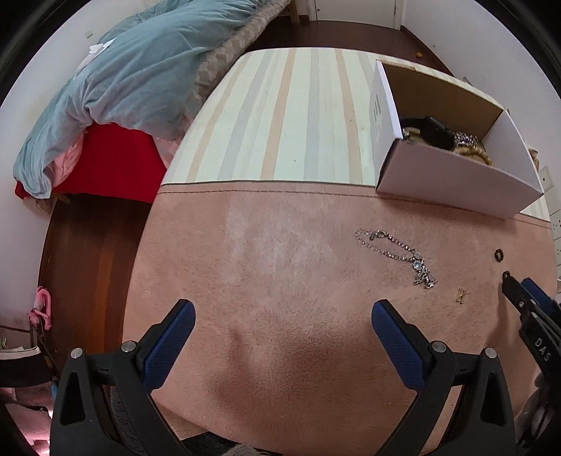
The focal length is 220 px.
**Question:** From where this photo was taken, how far away is the small gold earring at (461, 295)? Use m.
**Answer:** around 0.135 meters

**Question:** From where this photo was taken, how far away is pixel (293, 246)? Use m.
**Answer:** around 0.173 meters

**Question:** From where this photo was taken, how far away is the black watch at (433, 132)? Use m.
**Answer:** around 0.165 meters

**Question:** From where this photo was taken, how far away is the pink cloth at (281, 281)? Use m.
**Answer:** around 0.166 meters

**Question:** From where this photo was taken, how far away is the white cardboard box at (452, 179)? Use m.
**Answer:** around 0.125 meters

**Question:** From where this photo was taken, how far away is pixel (242, 192)? Use m.
**Answer:** around 0.195 meters

